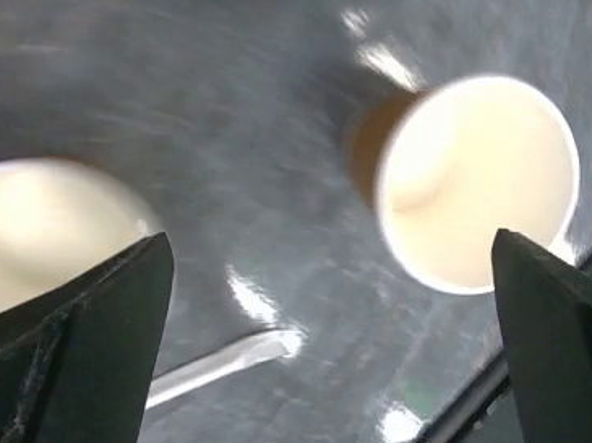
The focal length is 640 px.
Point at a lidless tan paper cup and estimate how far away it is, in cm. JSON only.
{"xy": [454, 163], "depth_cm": 34.7}
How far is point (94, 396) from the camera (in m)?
0.10
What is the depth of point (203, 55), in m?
0.30
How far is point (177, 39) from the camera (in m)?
0.30
